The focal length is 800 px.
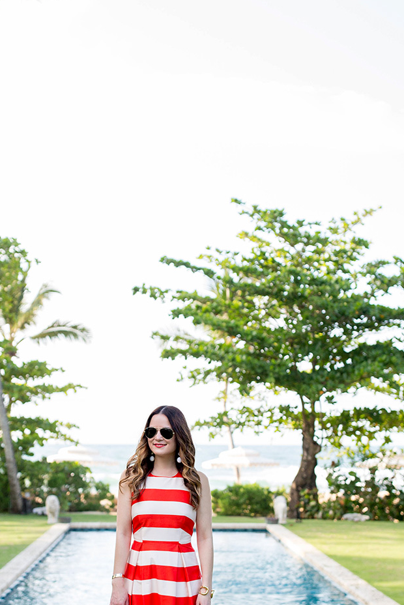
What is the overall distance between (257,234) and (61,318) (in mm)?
5098

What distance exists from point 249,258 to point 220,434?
21.0ft

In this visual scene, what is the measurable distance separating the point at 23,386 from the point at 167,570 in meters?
15.5

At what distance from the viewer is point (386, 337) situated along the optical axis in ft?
57.5

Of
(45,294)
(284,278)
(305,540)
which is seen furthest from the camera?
(45,294)

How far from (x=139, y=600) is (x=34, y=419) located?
1583 cm

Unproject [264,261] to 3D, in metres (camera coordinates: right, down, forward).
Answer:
(1.36, -0.88, 17.54)

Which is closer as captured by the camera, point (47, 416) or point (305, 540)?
point (305, 540)

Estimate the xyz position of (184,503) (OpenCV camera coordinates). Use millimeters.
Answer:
(-73, 847, 3358)

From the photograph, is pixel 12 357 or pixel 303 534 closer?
pixel 303 534

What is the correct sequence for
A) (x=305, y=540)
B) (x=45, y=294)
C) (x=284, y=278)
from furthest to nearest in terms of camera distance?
1. (x=45, y=294)
2. (x=284, y=278)
3. (x=305, y=540)

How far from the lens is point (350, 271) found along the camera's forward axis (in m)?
17.7

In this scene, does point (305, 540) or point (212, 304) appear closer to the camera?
point (305, 540)

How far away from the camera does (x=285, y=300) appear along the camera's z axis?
56.5 ft

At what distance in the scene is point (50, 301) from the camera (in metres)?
19.8

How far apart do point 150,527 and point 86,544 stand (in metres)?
11.1

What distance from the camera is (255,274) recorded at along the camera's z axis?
17475 mm

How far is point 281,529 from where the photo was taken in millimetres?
15156

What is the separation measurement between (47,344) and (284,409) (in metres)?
5.90

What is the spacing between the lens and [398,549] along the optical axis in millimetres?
12444

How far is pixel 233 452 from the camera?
82.6ft

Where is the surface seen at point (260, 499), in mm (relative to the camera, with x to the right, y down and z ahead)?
(1317, 4447, 18052)

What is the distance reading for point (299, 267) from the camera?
17619mm
